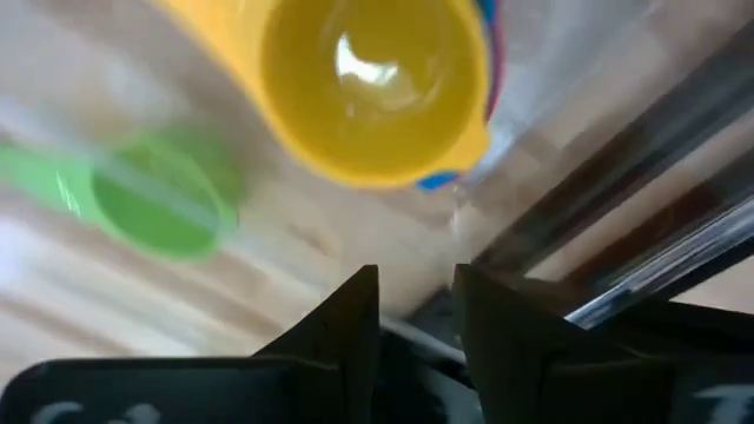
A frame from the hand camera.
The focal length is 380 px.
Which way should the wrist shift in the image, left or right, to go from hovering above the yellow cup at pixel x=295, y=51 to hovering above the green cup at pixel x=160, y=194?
Left.
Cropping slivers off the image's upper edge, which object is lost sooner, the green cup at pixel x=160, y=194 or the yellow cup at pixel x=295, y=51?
The yellow cup.
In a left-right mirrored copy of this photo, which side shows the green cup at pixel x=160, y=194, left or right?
Right.
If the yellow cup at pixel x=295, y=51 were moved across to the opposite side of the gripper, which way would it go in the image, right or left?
Right.
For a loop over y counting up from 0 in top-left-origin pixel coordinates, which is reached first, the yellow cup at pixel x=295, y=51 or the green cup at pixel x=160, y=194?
The yellow cup.
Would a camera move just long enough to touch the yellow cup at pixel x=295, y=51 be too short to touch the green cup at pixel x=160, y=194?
Yes.
